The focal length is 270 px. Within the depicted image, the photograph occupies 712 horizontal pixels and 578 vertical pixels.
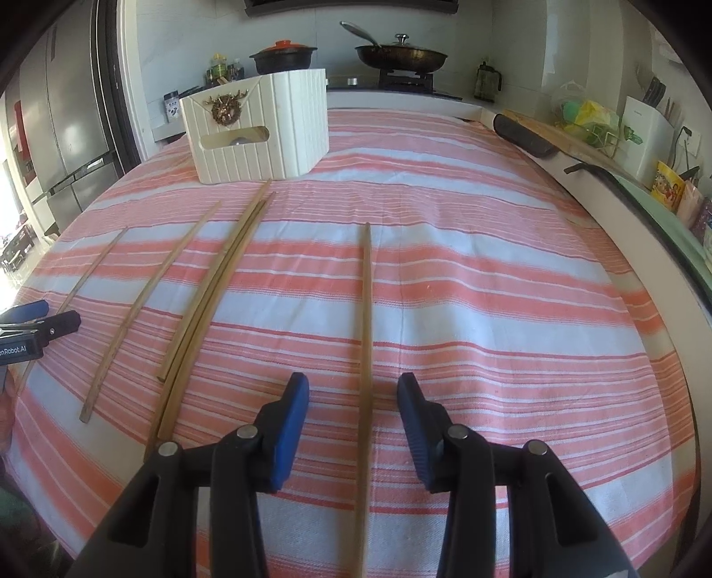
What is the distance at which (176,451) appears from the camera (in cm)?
6.0

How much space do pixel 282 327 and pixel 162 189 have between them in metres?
0.335

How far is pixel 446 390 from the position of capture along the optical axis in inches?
4.74

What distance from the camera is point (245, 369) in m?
0.130

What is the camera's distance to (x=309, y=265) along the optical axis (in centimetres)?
18.0

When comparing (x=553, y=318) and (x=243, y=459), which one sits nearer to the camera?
(x=243, y=459)

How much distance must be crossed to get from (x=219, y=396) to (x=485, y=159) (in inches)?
17.25

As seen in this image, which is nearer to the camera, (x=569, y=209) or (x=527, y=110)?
(x=569, y=209)

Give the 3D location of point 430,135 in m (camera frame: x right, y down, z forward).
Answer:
(0.138, -0.303, 0.399)

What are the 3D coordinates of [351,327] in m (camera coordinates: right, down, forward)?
(0.000, 0.011, 0.147)

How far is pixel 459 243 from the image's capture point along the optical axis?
0.635 ft

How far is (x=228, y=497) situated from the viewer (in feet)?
0.161

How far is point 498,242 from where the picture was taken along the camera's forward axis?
0.646ft

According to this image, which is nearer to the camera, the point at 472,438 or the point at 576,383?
the point at 472,438

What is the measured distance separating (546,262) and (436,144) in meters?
0.282

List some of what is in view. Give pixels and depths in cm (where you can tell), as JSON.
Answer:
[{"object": "white ribbed utensil box", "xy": [258, 134], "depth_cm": 23.5}, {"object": "dark tray", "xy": [525, 134], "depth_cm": 35.4}, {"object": "single chopstick", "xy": [147, 289], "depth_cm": 16.8}, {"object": "pan", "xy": [401, 56]}]

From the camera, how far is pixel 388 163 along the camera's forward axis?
0.295m

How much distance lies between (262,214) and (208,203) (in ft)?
0.276
